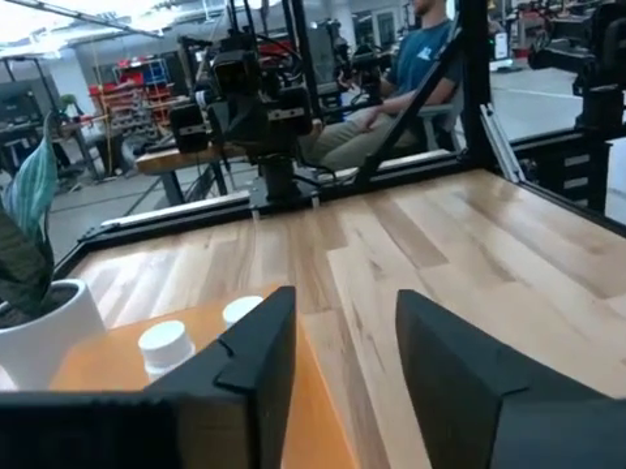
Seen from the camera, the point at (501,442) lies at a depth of 0.06 meters.
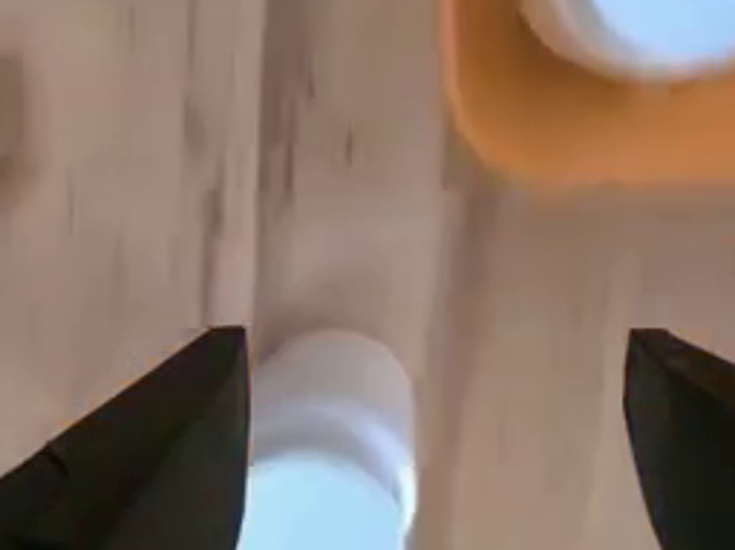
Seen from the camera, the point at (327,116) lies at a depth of 0.22 meters.
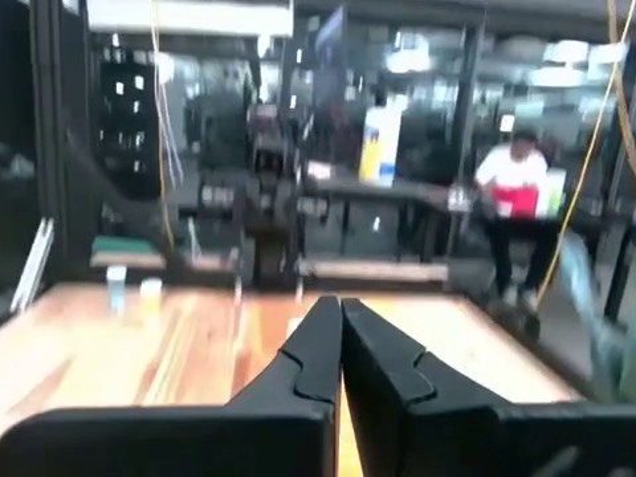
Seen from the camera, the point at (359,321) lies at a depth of 0.09 meters.
